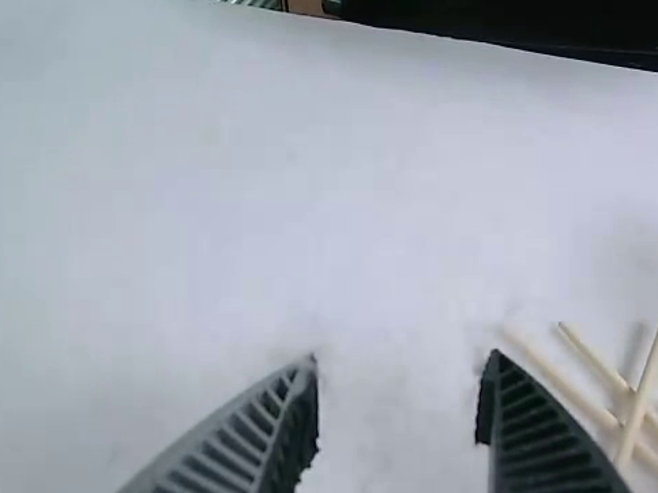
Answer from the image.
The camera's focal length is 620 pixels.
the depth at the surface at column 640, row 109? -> Its depth is about 33.3 centimetres.
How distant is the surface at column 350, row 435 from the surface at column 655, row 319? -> approx 13.6 centimetres
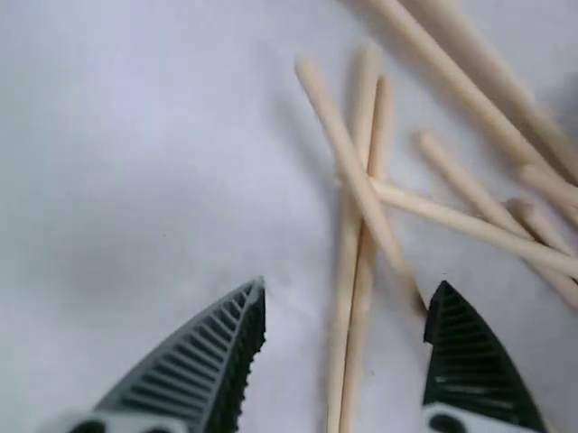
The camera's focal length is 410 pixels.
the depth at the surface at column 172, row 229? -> Its depth is about 11.9 centimetres.
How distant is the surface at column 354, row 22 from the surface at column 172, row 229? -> approx 7.3 centimetres
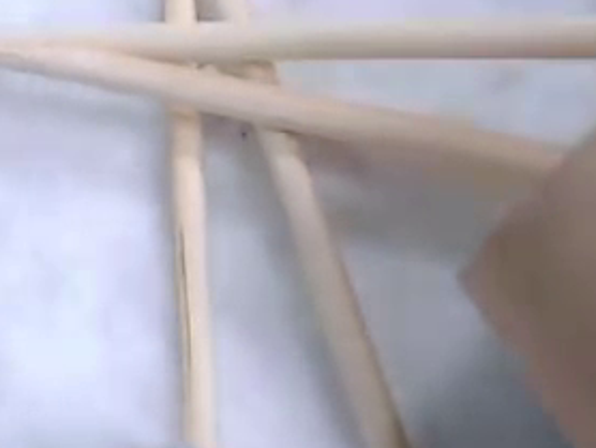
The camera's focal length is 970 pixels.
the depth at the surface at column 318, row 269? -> Its depth is about 13.5 centimetres.
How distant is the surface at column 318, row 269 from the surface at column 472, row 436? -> approx 3.2 centimetres
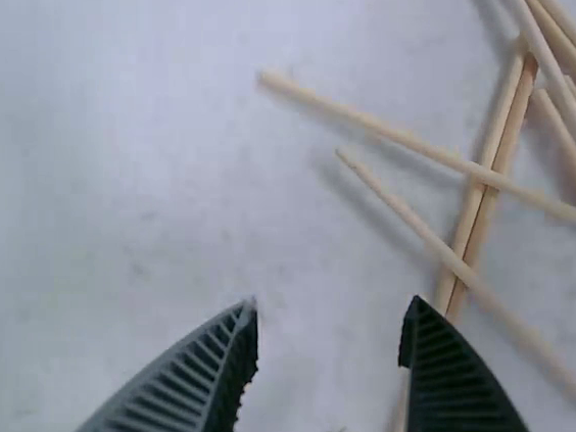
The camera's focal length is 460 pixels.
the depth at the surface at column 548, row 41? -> Its depth is about 16.8 centimetres.
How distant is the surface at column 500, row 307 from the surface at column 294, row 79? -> approx 11.1 centimetres
